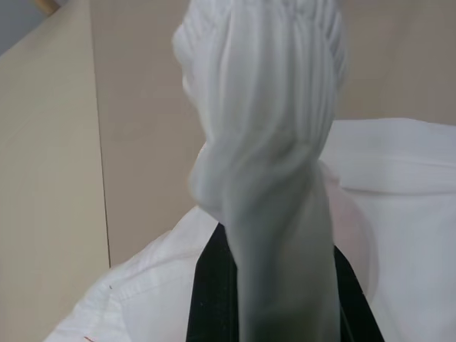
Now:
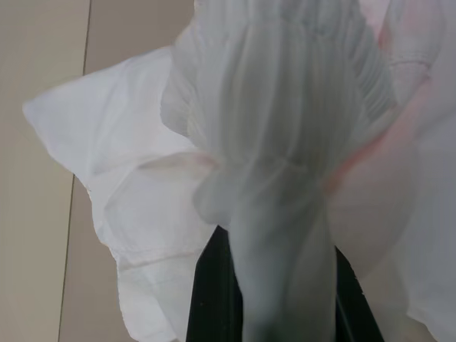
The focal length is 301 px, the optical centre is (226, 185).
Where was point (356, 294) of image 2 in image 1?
on the gripper
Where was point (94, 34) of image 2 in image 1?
[112, 239]
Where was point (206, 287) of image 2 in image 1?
on the gripper
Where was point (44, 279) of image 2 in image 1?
out of view
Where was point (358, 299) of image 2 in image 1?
on the gripper
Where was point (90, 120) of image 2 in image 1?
[142, 336]
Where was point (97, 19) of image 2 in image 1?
[112, 226]
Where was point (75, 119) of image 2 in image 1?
[127, 335]
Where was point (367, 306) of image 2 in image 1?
on the gripper
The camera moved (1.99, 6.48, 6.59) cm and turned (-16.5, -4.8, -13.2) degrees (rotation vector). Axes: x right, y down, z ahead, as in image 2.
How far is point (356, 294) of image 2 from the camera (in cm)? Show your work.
Match in image 1: it moves with the camera, so can't triangulate
Depth by eye ≈ 6.8 cm
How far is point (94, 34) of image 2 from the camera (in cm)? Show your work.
Match in image 1: (112, 239)
Lens distortion: small
With the camera's turn undone = (112, 239) rotated by (16.5, 4.8, 13.2) degrees = (141, 128)
Shift in y = 128 − 34 = 94 px
Pixels from centre = 128 − 185 = -57 px
Depth = (focal length × move down − pixels from centre × move ahead) ÷ shift = (301 × 6.48 − (-57) × 6.59) ÷ 94 = (1950.48 − (-375.63)) ÷ 94 = 2326.11 ÷ 94 = 24.7 cm
